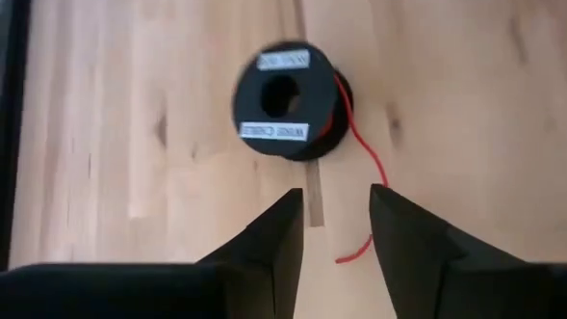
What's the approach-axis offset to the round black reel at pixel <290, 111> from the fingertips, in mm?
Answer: 80 mm
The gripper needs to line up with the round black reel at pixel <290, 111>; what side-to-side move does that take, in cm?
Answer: left by 2.2 cm
